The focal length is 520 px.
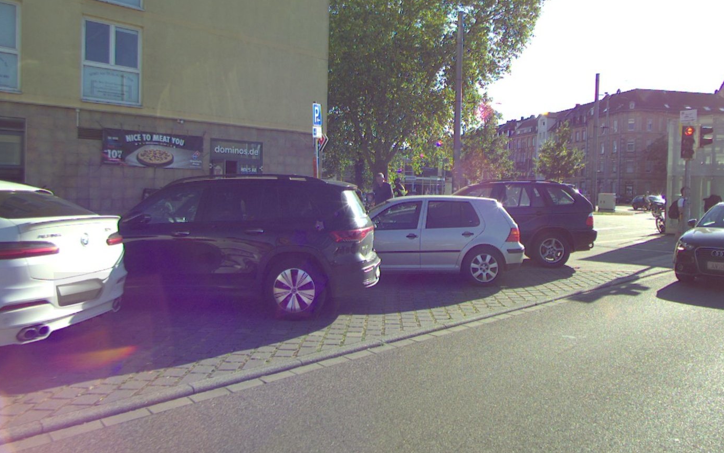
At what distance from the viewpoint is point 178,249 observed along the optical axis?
6441 mm

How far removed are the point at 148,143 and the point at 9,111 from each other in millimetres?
3491

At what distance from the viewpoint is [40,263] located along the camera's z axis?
404cm

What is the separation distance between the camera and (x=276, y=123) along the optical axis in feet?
58.6

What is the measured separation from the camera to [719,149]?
18253 millimetres

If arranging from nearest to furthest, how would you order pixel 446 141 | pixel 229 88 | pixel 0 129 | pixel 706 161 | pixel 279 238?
1. pixel 279 238
2. pixel 0 129
3. pixel 229 88
4. pixel 706 161
5. pixel 446 141

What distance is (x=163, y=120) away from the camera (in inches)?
604

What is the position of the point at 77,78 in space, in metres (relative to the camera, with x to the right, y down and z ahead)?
(-7.62, -3.81, 13.63)

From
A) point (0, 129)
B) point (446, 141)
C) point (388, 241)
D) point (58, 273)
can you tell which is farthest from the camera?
point (446, 141)

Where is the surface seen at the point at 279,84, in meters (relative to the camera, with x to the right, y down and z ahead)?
(-2.87, -4.75, 17.86)

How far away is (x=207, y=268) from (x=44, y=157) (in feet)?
32.3

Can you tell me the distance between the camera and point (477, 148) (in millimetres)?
28927

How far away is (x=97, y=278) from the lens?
4911 mm

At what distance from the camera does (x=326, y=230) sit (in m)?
6.14

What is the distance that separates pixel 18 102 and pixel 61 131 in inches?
45.3

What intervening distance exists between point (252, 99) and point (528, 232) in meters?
10.5

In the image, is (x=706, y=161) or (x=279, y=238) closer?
(x=279, y=238)

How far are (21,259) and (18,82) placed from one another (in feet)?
37.7

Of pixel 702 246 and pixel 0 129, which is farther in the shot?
pixel 0 129

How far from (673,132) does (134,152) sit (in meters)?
18.6

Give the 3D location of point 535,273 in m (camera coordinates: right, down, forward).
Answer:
(3.16, 0.81, 9.61)

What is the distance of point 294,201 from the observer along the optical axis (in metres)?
6.26

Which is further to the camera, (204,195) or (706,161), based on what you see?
(706,161)
